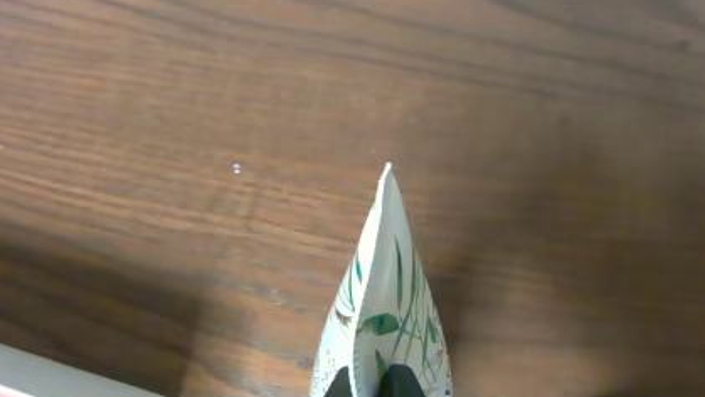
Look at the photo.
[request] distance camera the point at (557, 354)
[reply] 26.1 cm
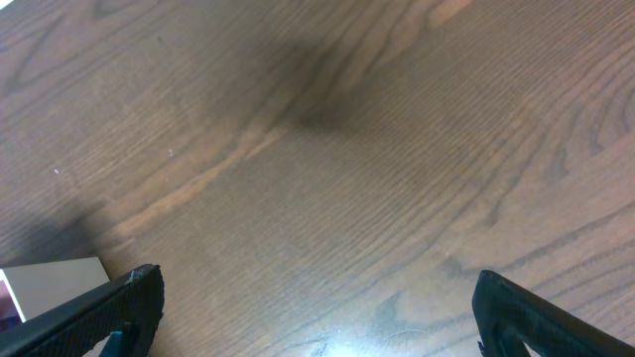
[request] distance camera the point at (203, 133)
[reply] 33.1 cm
